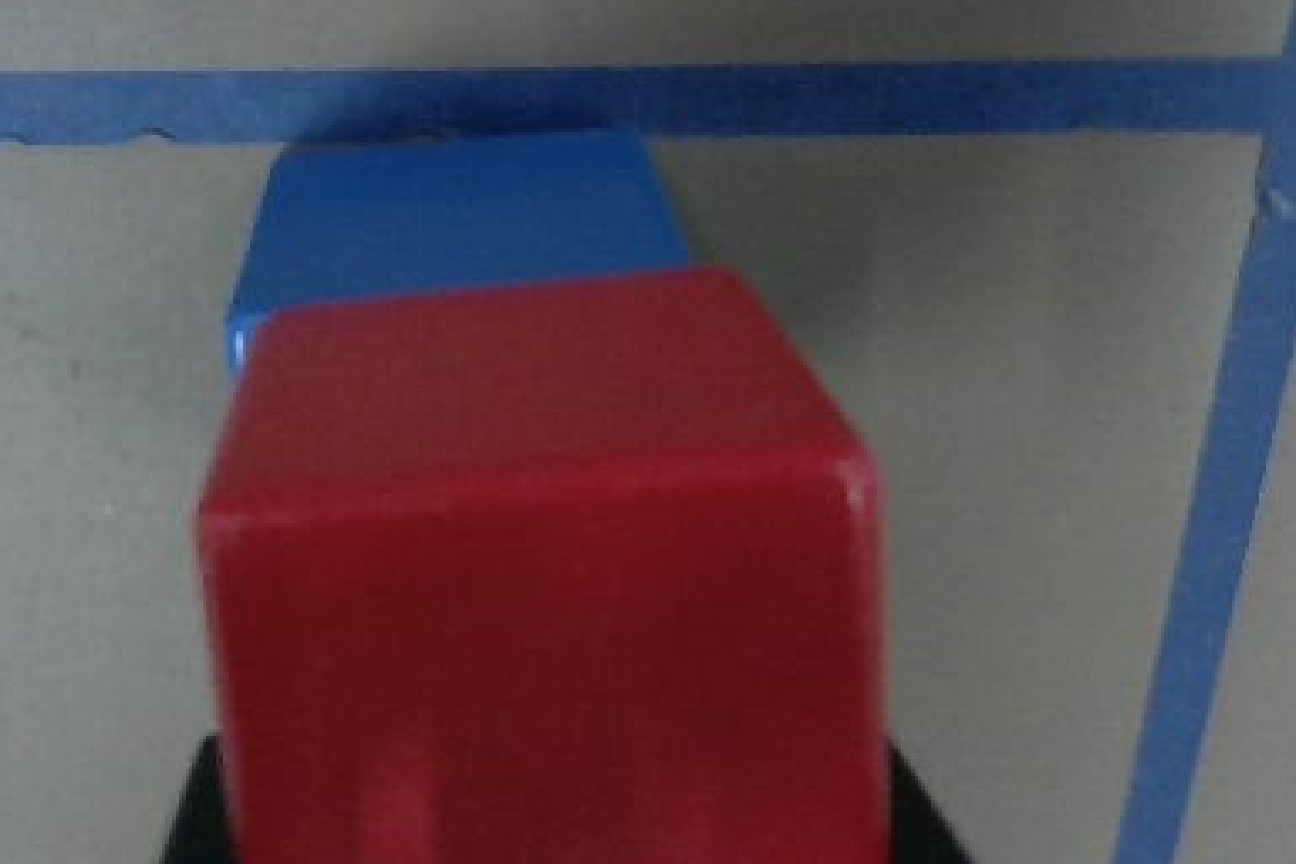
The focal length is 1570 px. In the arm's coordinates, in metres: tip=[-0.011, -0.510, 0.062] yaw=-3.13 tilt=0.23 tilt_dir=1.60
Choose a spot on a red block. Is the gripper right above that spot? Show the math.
Red block: at (538, 669)
Where the gripper would land: (508, 495)
Offset right in the picture ≈ -0.002 m
Offset up in the picture ≈ 0.037 m (measured parallel to the ground, though from here the point appears below the landing spot)
Picture right, in the arm's axes = (cos(yaw), sin(yaw)) = (cos(-3.13), sin(-3.13)) = (-1.000, -0.012)
Picture up, in the arm's axes = (-sin(yaw), cos(yaw)) = (0.012, -1.000)
Move = offset right · picture right + offset up · picture up = -0.002 · (-1.000, -0.012) + 0.037 · (0.012, -1.000) = (0.002, -0.037) m
Goal = tip + move = (-0.011, -0.510) + (0.002, -0.037) = (-0.009, -0.547) m
Length of the move = √(0.002² + (-0.037)²) = 0.037 m
Lined up (within 0.02 m)? 0.037 ≥ 0.02, so no
